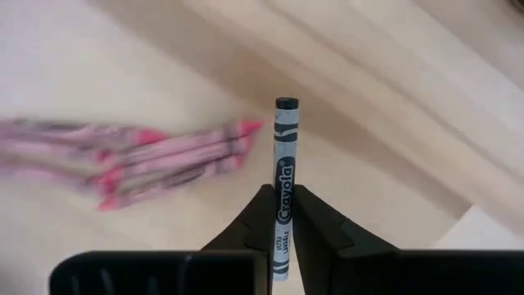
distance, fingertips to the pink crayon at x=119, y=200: 0.105 metres
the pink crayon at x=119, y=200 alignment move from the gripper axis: left 0.094 metres and down 0.027 metres
